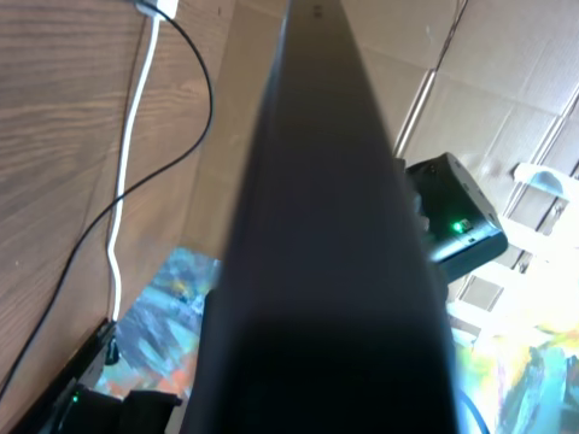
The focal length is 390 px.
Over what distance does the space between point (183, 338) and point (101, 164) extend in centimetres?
82.3

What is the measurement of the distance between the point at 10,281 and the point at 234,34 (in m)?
0.695

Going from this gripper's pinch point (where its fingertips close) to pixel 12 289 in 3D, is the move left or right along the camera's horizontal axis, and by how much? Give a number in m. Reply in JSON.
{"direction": "left", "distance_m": 0.247}

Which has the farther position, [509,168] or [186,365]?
[186,365]

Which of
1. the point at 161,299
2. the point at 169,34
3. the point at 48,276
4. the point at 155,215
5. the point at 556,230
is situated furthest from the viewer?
the point at 161,299

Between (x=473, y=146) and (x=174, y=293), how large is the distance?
849 mm

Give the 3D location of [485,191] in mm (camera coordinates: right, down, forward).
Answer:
(453, -60, 905)

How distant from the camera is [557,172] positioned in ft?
2.882

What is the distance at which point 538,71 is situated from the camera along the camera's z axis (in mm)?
803

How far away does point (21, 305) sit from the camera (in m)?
0.369

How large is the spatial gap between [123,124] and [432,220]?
0.382m

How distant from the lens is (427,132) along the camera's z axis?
865mm

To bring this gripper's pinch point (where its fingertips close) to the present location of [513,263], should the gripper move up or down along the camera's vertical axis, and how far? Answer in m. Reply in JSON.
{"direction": "down", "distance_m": 0.082}

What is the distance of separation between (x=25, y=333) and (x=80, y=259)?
0.326ft

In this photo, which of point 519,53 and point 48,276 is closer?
point 48,276

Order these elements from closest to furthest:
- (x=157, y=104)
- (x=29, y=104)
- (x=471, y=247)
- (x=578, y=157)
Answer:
1. (x=471, y=247)
2. (x=29, y=104)
3. (x=157, y=104)
4. (x=578, y=157)

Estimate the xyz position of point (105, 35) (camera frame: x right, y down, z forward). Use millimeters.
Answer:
(-174, -171, 366)

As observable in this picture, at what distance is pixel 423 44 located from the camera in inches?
31.54

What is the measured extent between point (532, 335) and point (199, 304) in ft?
2.994

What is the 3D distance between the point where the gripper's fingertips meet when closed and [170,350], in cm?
118.3

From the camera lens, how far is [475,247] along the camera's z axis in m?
0.243

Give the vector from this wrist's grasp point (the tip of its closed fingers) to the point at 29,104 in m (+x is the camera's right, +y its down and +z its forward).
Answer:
(-0.196, -0.119, 0.198)

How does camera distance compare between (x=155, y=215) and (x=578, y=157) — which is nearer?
(x=155, y=215)

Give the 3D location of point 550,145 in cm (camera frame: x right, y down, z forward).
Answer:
(57.4, -15.8, 85.8)

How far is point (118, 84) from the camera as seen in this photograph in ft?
1.389

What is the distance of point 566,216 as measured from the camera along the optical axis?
918 mm

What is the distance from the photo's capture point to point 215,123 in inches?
36.28
